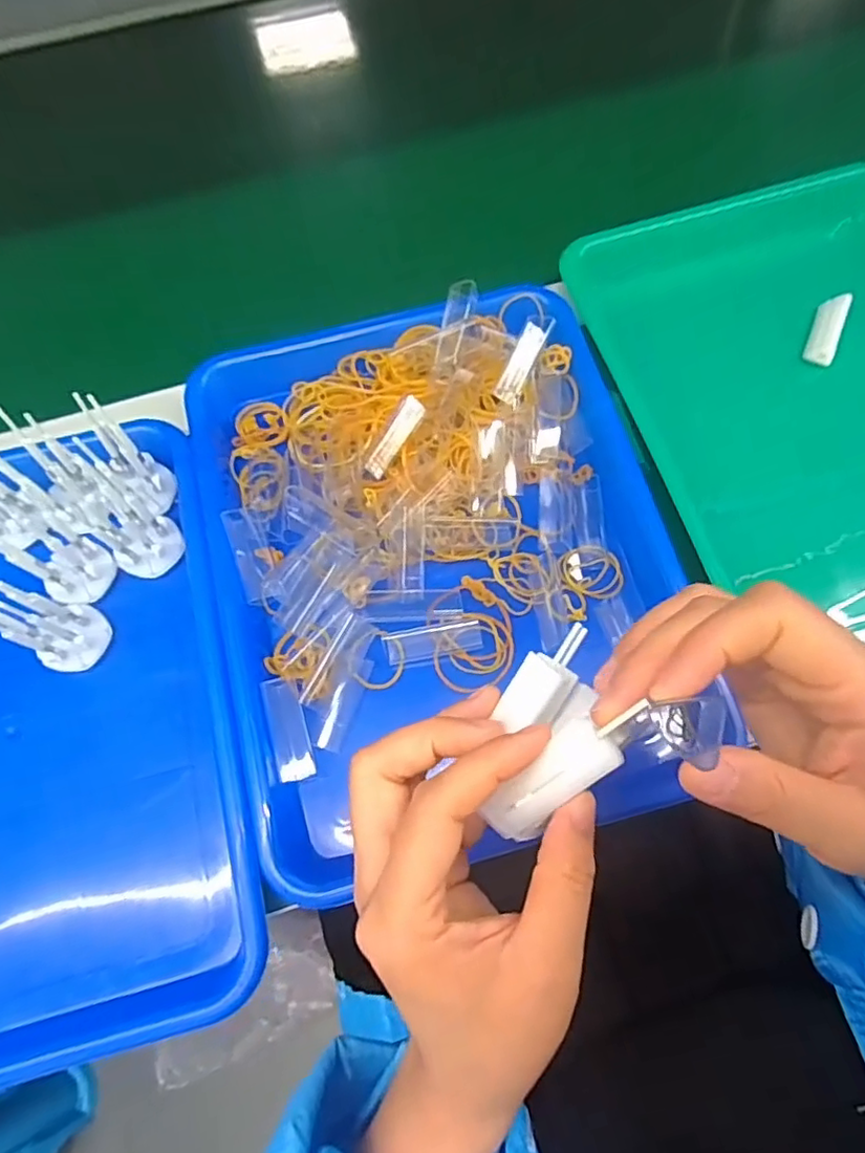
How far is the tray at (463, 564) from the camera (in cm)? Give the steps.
Edge pixels: (343, 327), (495, 855)
Physical span: about 31.8 cm
Apparent span = sqrt((495 - 343)^2 + (855 - 327)^2) = 549 px
Focal length: about 630 px
Distance from the camera = focal length * physical span / apparent span = 630 * 31.8 / 549 = 36.5 cm
